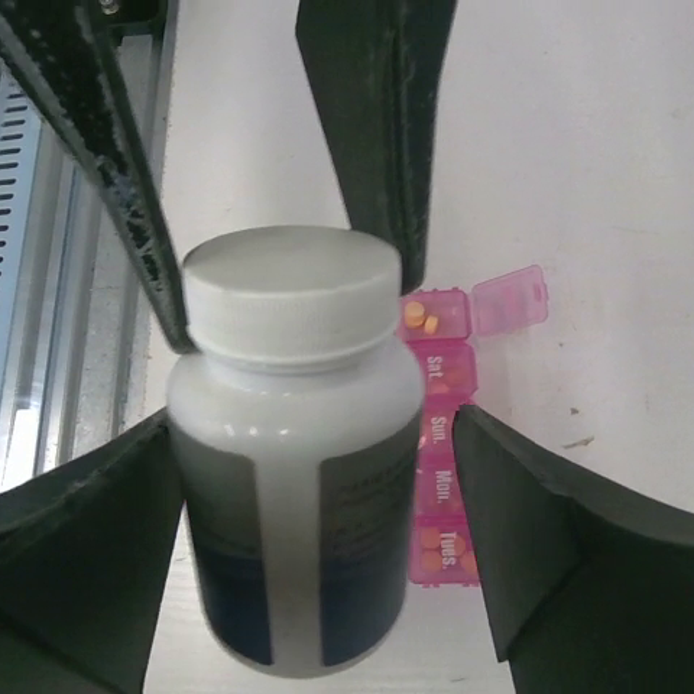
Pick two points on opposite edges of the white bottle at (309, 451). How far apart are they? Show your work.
Actual span ≈ 4.5 cm
Endpoints: (175, 451), (415, 451)
Apparent span = 415 - 175 = 240 px
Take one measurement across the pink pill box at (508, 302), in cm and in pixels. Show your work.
Actual span ≈ 2.6 cm
Endpoints: (501, 277), (516, 328)
Apparent span = √((516 - 501)² + (328 - 277)²) = 53 px
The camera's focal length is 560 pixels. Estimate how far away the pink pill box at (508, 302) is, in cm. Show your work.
Depth = focal length × actual span / apparent span = 560 × 2.6 / 53 = 27.5 cm
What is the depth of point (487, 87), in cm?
33.8
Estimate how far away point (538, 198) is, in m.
0.316
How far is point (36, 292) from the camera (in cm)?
34.2
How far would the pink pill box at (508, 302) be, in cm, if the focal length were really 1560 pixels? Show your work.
Depth = focal length × actual span / apparent span = 1560 × 2.6 / 53 = 76.5 cm
